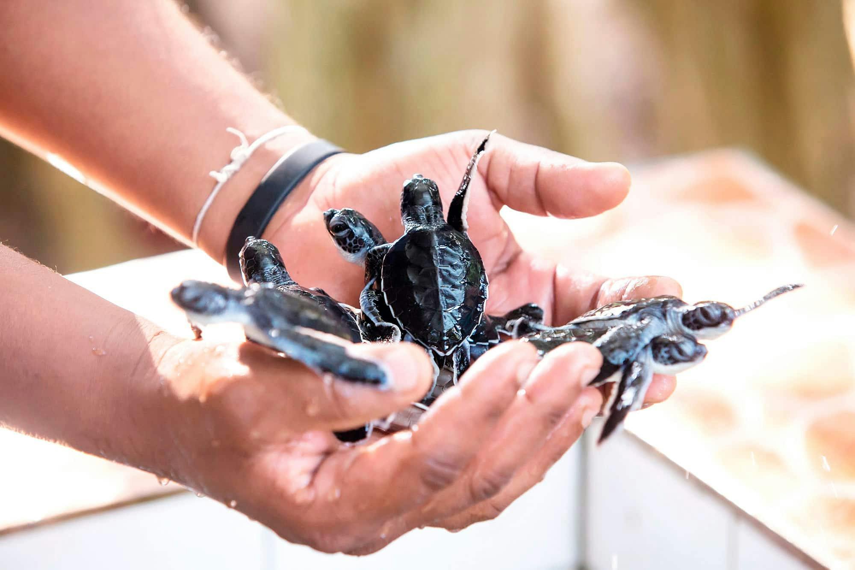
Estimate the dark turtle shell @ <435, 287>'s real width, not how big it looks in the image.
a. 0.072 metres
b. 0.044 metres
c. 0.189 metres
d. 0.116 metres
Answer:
b.
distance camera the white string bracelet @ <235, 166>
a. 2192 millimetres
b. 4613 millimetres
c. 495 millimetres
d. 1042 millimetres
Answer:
c.
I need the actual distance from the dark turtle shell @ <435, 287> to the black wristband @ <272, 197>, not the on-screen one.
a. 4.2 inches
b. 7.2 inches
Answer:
a.
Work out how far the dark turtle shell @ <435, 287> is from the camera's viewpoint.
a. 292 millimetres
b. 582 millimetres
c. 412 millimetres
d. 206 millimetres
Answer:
c.
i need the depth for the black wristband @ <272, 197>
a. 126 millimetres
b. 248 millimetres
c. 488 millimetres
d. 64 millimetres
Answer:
c.
